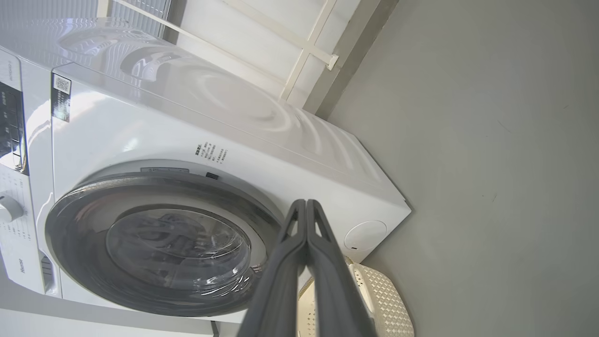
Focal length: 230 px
the spot at (175, 201) z distance from camera (cm): 36.2
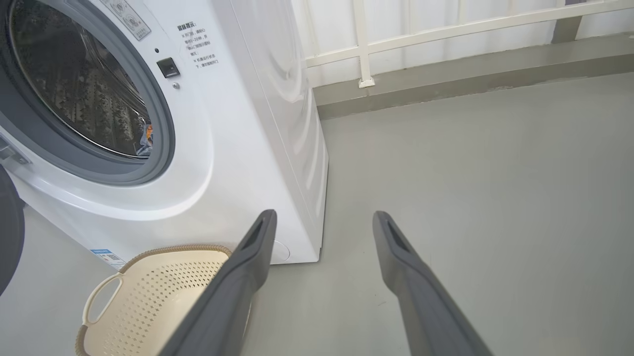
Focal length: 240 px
the spot at (486, 316) z distance from camera (cm): 36.1
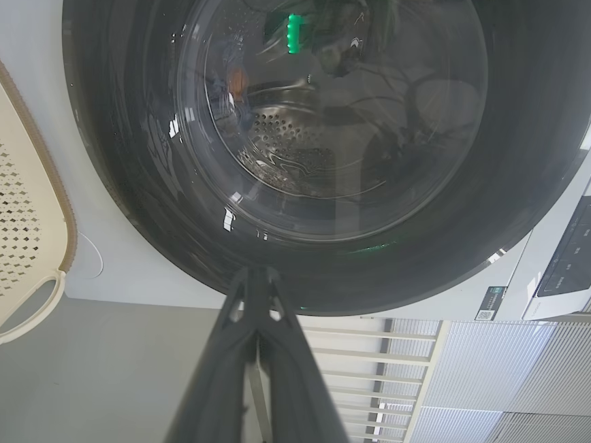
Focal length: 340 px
the spot at (314, 282) z distance from camera (cm): 38.8
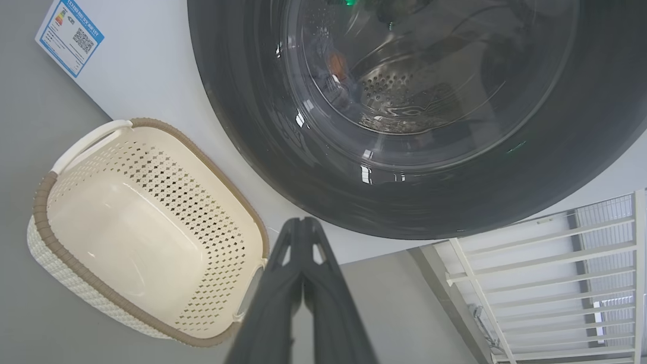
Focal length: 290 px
the spot at (290, 180) z distance from camera (cm): 37.2
